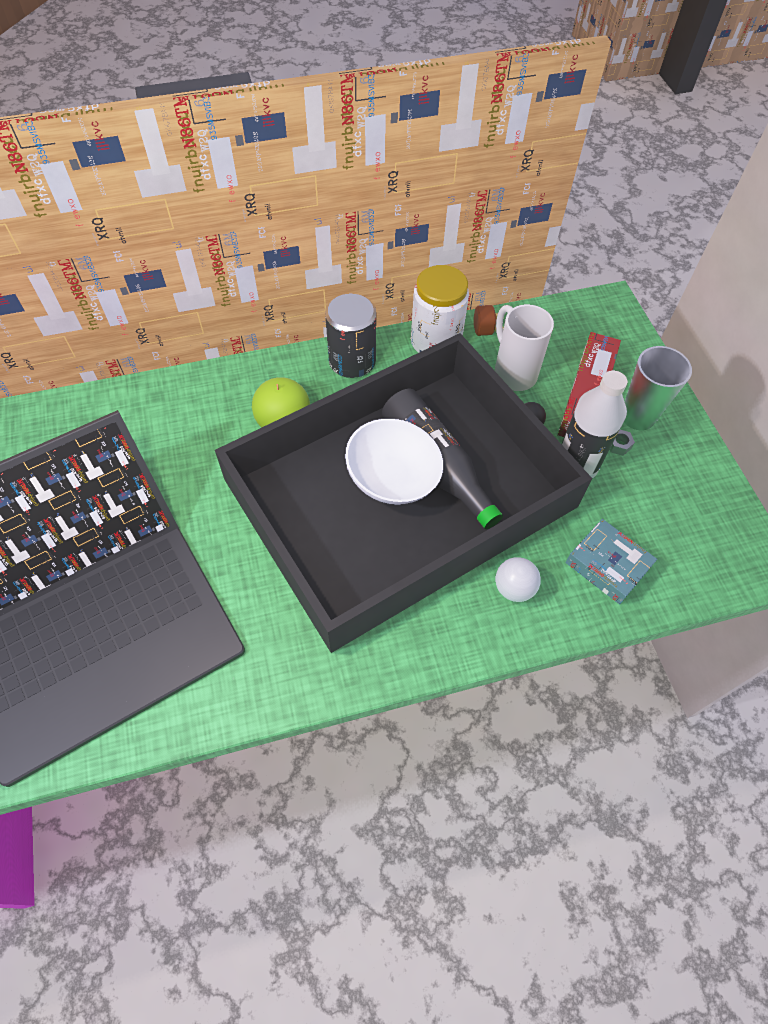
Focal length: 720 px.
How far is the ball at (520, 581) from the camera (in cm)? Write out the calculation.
Actual span: about 5.4 cm
Edge pixels: (502, 563), (533, 594)
Apparent span = sqrt((533 - 502)^2 + (594 - 563)^2) = 44 px
Depth = focal length * actual span / apparent span = 720 * 5.4 / 44 = 88.4 cm
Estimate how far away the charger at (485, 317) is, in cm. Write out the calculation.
Actual span: about 4.4 cm
Edge pixels: (485, 305), (485, 334)
Apparent span = 334 - 305 = 29 px
Depth = focal length * actual span / apparent span = 720 * 4.4 / 29 = 109.2 cm
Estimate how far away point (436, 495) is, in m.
1.006
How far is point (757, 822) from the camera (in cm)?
154.7
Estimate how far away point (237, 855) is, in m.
1.500
